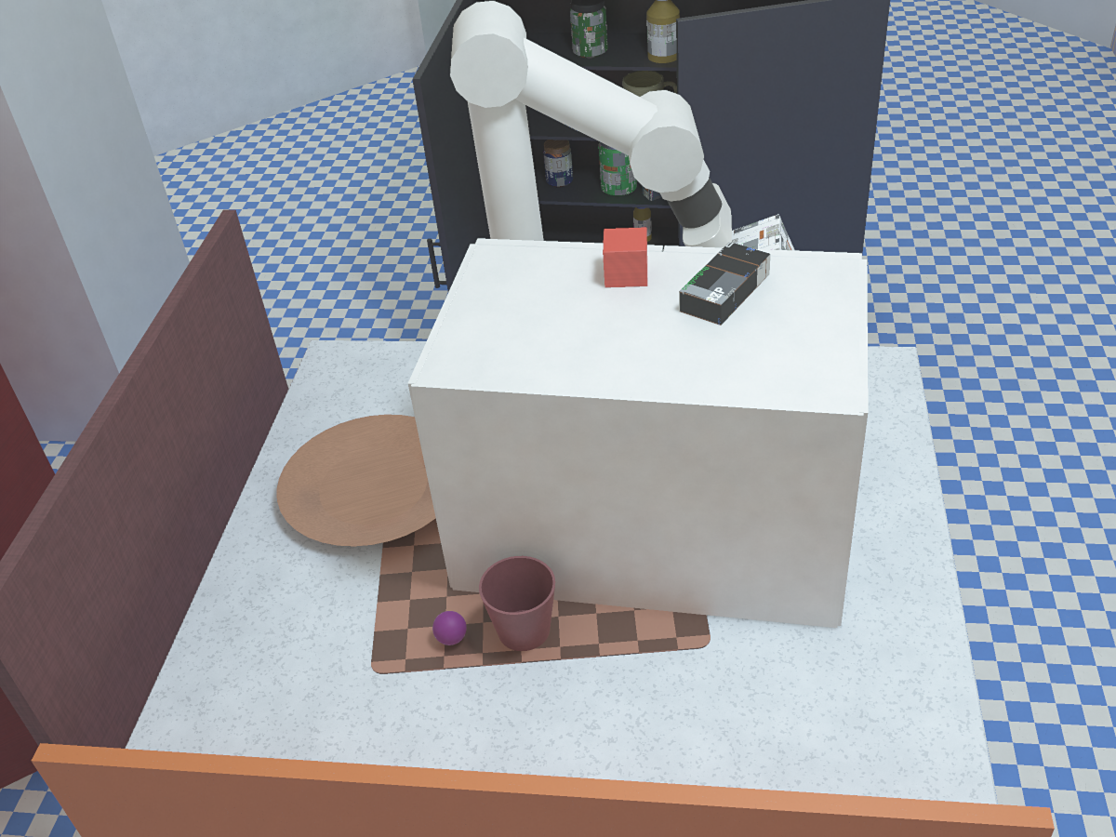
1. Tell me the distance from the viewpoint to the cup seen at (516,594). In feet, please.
5 ft
